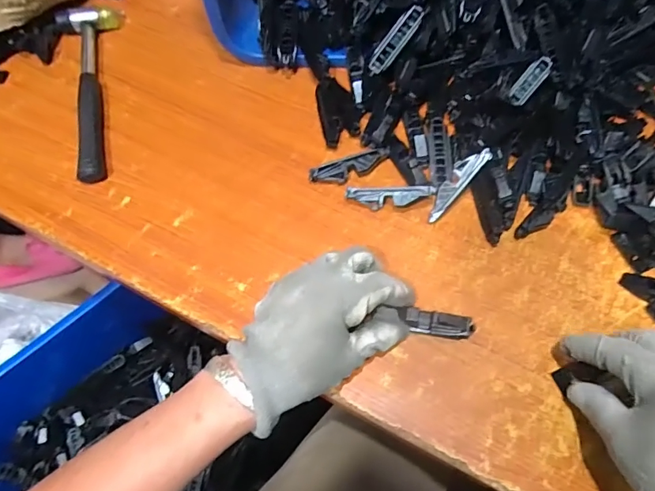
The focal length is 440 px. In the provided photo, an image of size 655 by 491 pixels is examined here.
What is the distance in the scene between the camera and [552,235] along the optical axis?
0.387m

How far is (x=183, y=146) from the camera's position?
17.95 inches

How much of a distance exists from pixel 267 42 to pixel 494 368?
1.315 ft

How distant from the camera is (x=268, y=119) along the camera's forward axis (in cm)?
47.0

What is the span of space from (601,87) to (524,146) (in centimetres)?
11.8

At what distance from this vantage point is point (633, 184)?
393 mm

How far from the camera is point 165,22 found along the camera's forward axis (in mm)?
552

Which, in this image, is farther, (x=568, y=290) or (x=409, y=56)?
(x=409, y=56)

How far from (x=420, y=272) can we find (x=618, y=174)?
0.213 m

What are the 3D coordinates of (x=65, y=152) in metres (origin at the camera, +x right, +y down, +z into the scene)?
(-0.255, -0.091, 0.458)

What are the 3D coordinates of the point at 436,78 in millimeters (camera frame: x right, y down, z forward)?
(119, -183, 471)

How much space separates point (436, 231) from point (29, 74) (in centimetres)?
48.0

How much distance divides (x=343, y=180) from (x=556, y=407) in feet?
0.874

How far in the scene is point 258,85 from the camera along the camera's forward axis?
0.496m

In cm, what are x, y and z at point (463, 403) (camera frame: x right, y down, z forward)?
(10.4, 12.1, 32.6)

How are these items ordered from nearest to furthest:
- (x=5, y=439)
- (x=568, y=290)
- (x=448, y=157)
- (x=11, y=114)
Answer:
(x=568, y=290) < (x=448, y=157) < (x=11, y=114) < (x=5, y=439)

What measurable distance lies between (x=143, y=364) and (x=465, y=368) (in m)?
0.660

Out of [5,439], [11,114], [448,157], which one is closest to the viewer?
[448,157]

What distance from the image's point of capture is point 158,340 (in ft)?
2.708

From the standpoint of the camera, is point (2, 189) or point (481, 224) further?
point (2, 189)

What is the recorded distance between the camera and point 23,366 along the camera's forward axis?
69.5 cm

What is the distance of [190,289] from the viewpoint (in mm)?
385

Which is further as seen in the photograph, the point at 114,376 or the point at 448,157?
the point at 114,376
